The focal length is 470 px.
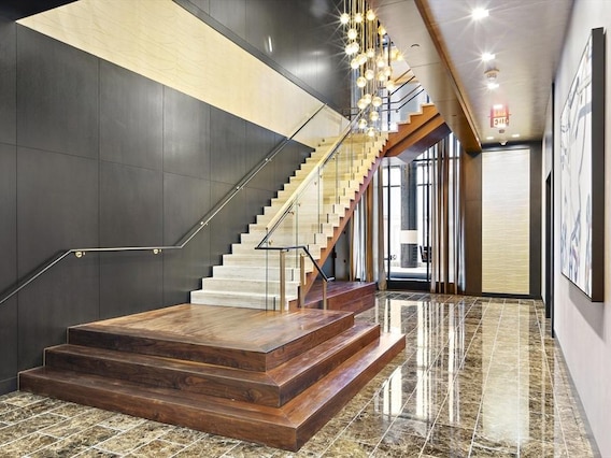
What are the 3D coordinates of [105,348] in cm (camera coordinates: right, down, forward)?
(-201, 121, 466)

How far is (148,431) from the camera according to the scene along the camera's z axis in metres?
3.52

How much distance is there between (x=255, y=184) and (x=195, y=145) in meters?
1.71

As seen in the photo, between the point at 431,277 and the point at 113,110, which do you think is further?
the point at 431,277

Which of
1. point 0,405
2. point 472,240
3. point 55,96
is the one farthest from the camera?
point 472,240

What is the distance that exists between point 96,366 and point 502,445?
139 inches

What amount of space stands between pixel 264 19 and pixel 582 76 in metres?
6.74

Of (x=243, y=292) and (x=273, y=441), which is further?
(x=243, y=292)

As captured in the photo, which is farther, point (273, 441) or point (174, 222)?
point (174, 222)

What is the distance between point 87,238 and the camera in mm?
5133

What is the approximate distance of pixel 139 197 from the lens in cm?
585

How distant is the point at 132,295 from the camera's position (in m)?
5.77

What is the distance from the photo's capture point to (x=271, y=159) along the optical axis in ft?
29.1

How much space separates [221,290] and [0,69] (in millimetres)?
3837

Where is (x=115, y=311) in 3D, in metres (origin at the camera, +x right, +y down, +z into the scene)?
(-2.27, 0.98, 5.51)

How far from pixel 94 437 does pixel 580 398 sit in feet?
13.1

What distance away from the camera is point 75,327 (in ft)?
16.1

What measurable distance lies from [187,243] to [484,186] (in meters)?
7.94

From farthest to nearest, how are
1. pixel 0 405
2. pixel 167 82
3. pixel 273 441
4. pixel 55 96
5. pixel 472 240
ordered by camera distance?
pixel 472 240 > pixel 167 82 > pixel 55 96 > pixel 0 405 > pixel 273 441

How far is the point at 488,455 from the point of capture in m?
3.21

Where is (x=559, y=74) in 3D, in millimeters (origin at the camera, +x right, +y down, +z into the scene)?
(3037, -1845, 5669)

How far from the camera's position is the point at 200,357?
4190 mm

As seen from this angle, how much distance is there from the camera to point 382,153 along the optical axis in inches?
420
